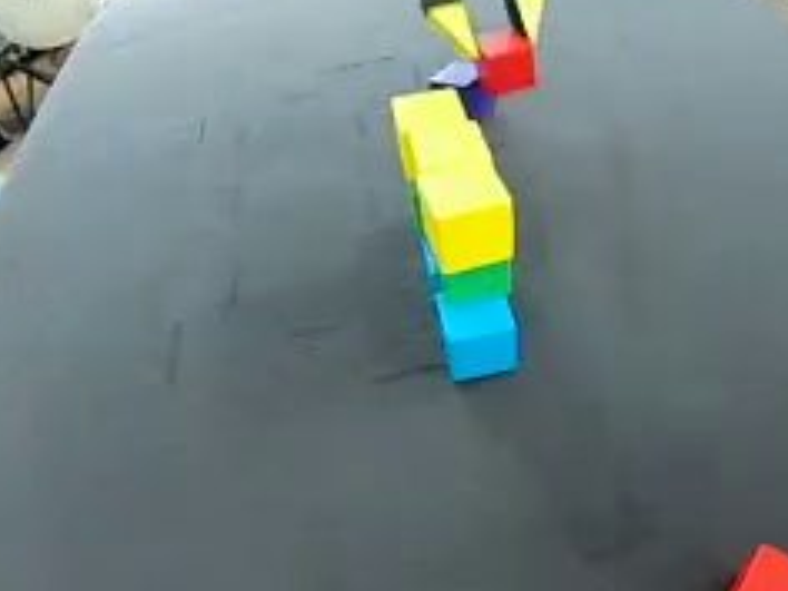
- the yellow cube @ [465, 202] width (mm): 34
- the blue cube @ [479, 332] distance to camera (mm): 302
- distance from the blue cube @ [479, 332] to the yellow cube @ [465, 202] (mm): 62
